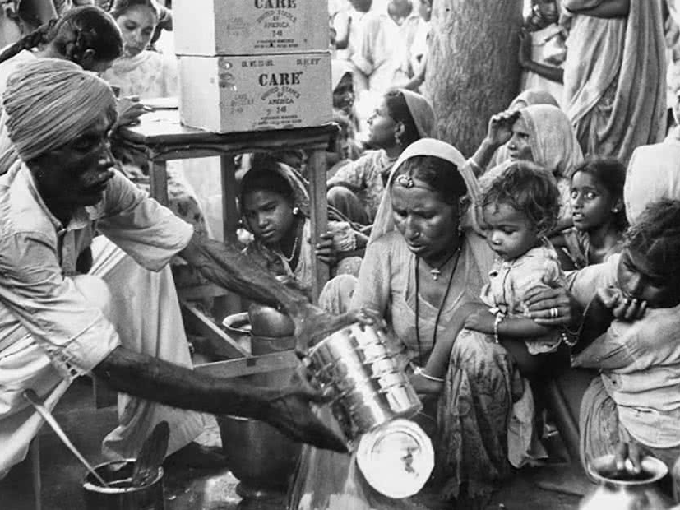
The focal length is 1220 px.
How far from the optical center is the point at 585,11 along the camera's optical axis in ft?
24.8

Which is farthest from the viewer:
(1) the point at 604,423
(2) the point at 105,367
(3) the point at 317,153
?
(3) the point at 317,153

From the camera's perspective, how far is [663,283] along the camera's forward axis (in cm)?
398

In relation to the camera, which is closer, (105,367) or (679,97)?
(105,367)

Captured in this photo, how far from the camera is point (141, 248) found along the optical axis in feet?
13.8

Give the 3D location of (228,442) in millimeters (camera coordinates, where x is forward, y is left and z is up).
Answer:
(4383, 402, -673)

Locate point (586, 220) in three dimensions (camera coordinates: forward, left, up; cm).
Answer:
(497, -100, 14)

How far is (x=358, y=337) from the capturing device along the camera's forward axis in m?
2.89

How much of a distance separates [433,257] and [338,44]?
9.85 metres

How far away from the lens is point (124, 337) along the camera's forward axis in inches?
178

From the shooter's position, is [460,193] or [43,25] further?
[43,25]

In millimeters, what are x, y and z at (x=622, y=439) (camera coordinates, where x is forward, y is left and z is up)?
(4119, -953, -622)

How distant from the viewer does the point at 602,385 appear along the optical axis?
14.0 feet

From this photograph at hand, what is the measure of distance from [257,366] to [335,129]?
40.8 inches

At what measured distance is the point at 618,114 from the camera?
7419mm

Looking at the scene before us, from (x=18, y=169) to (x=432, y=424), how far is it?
1.66m

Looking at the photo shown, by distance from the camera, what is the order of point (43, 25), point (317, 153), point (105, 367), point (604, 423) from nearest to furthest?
1. point (105, 367)
2. point (604, 423)
3. point (317, 153)
4. point (43, 25)

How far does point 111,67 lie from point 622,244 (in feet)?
11.1

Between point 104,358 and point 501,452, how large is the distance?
5.07 ft

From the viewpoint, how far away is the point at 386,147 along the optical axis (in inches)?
263

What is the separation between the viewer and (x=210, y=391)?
325 centimetres

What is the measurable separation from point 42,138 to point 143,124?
1654 mm

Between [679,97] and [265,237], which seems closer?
[265,237]
